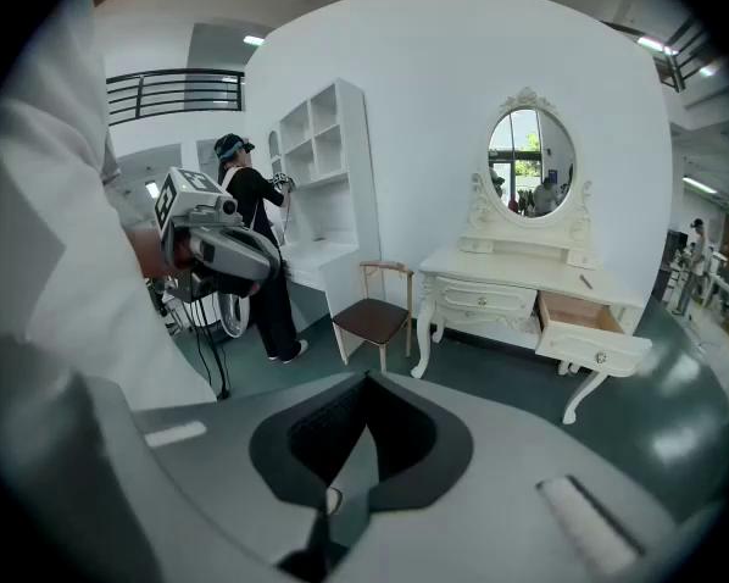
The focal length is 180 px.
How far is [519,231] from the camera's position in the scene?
788 mm

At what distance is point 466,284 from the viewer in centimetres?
68.7

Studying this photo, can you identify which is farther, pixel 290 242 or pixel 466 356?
pixel 290 242

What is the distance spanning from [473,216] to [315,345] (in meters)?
1.522

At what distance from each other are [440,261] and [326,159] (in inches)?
44.18

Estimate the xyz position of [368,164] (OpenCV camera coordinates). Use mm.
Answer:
(27, -922, 1171)

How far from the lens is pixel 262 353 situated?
5.027 feet

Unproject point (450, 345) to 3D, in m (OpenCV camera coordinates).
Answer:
(0.672, 0.429, 1.336)

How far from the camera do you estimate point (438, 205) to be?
1.059 meters

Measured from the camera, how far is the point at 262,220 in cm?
106.7

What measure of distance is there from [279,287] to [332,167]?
3.191 feet

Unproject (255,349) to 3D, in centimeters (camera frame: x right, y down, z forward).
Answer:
(-104.1, 55.5, 158.0)

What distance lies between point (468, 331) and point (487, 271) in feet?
2.652

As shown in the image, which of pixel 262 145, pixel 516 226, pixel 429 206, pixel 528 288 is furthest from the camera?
pixel 262 145

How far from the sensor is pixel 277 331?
1.268 m

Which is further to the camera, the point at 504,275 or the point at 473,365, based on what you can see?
the point at 473,365

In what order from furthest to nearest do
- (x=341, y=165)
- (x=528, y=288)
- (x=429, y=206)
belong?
1. (x=341, y=165)
2. (x=429, y=206)
3. (x=528, y=288)

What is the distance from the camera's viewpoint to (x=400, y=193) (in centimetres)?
117.8

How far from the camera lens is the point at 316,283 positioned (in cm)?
112.5

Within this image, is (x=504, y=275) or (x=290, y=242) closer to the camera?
(x=504, y=275)

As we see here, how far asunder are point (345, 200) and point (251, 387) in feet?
5.480

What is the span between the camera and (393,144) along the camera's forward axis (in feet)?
3.401

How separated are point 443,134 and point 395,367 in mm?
1536
